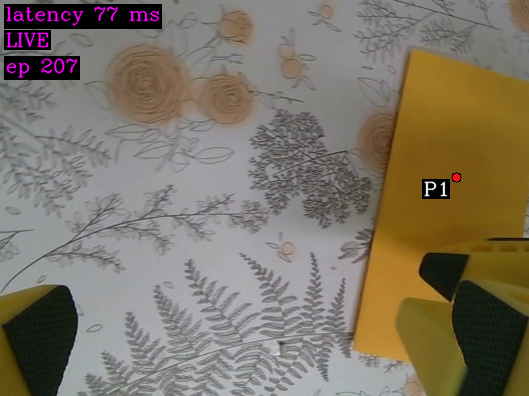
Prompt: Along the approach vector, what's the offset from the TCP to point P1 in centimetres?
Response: About 16.3 centimeters.

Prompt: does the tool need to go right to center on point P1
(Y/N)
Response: Y.

